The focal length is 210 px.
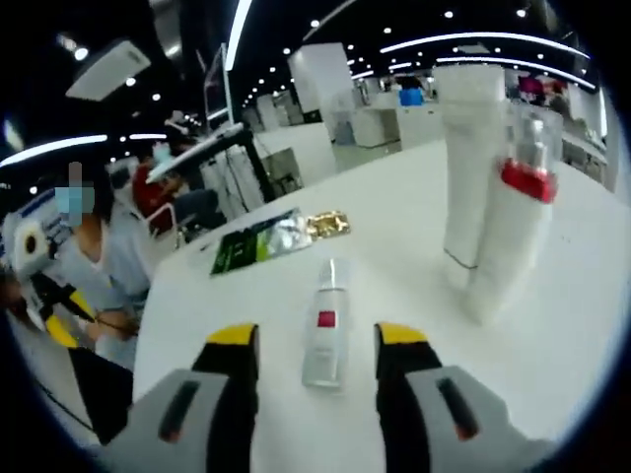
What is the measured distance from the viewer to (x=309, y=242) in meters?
0.28

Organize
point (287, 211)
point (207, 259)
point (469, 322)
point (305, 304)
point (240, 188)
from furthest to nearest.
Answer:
1. point (240, 188)
2. point (287, 211)
3. point (207, 259)
4. point (305, 304)
5. point (469, 322)

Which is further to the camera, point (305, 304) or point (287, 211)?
point (287, 211)

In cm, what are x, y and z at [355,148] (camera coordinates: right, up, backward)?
(71.4, 159.0, -354.0)

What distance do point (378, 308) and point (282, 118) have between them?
5374mm

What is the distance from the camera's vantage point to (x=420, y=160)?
451mm

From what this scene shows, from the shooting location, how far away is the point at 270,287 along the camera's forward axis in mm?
233

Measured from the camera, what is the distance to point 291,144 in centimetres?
174.0

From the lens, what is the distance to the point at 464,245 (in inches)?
5.22

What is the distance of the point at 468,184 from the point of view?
0.353 ft

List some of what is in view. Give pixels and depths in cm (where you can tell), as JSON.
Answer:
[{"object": "fallen bottle", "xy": [326, 325], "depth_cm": 14.4}, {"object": "red-collared bottle", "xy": [513, 232]}]

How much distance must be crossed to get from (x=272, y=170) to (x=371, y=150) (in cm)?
206.2

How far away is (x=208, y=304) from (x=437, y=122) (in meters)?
2.68

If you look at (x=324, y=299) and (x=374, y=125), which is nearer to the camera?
(x=324, y=299)

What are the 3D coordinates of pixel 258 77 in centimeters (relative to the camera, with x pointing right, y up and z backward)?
(-142.3, 386.0, -384.4)

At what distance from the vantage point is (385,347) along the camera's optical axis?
0.09 metres

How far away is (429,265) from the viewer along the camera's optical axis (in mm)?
196

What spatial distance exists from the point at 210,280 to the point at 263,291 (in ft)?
0.33
